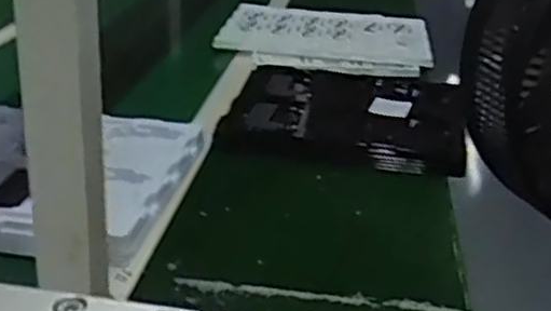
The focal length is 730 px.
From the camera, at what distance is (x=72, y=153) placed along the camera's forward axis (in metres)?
0.490

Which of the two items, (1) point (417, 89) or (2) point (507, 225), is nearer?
(2) point (507, 225)

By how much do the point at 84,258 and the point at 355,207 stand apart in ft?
1.184

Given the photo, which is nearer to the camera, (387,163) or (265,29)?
(387,163)

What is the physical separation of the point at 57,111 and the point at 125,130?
40.8 cm

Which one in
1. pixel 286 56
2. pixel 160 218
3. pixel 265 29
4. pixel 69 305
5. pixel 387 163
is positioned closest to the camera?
pixel 69 305

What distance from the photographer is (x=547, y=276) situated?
2.123ft

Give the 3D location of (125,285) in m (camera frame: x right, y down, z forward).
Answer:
(-0.131, 0.114, 0.645)

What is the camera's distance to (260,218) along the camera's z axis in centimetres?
76.6

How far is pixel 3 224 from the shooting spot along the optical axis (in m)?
0.670

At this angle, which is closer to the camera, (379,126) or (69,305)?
(69,305)

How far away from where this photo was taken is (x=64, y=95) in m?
0.475

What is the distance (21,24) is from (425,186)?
540mm

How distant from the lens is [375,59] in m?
1.239

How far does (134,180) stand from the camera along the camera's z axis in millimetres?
767

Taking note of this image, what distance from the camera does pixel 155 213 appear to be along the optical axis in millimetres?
725

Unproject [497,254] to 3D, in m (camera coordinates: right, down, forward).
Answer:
(0.203, 0.090, 0.664)

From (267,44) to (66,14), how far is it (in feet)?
2.748

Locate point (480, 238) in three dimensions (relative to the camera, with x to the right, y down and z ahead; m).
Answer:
(0.190, 0.076, 0.675)

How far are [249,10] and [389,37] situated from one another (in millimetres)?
276

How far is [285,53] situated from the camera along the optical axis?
1.246m

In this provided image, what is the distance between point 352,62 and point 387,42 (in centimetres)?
15.8

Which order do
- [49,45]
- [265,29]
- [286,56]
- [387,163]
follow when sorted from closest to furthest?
[49,45] → [387,163] → [286,56] → [265,29]
